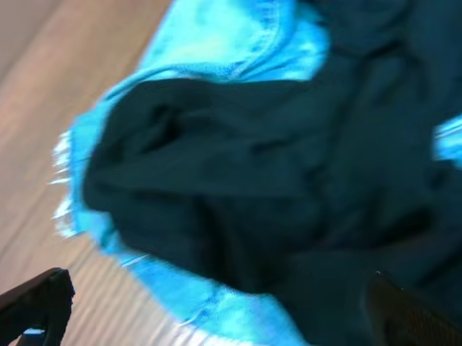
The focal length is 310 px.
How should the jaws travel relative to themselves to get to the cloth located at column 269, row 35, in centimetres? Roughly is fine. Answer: right: 4 cm; up: 7 cm; forward: 20 cm
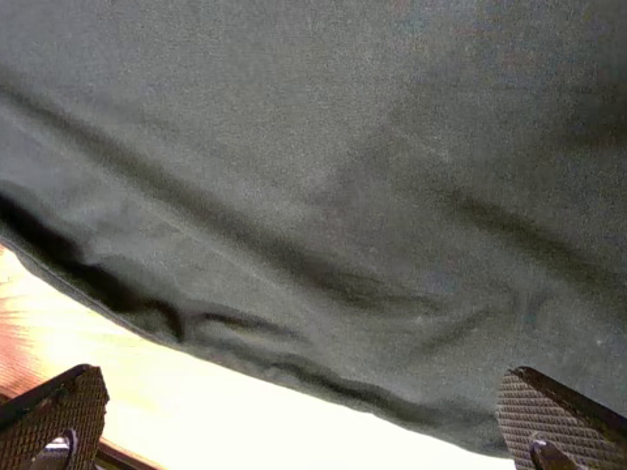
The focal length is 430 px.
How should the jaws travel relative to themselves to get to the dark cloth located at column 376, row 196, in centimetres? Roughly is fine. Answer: right: 3 cm; up: 2 cm; forward: 8 cm
